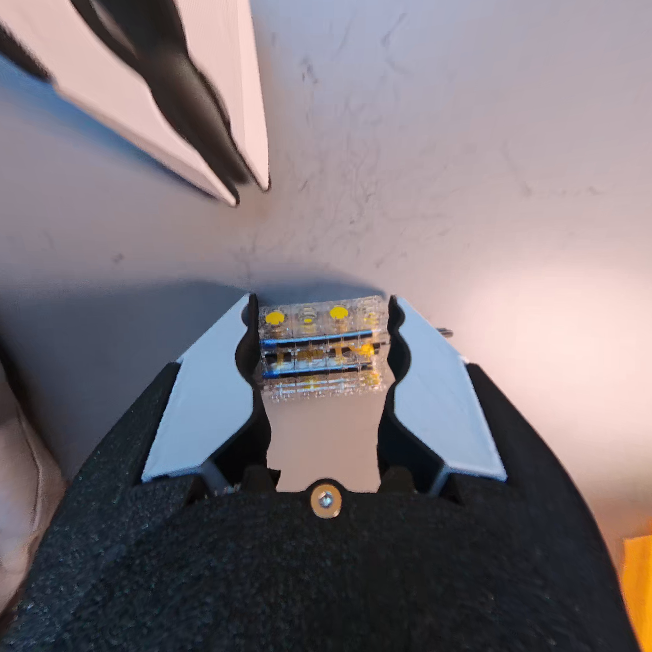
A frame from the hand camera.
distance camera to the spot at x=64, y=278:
144 mm.
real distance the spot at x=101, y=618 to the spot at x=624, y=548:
336 mm.
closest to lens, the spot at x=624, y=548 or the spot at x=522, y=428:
The spot at x=522, y=428.
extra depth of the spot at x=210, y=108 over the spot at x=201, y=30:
50 mm.
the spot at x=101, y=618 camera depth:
39 mm.
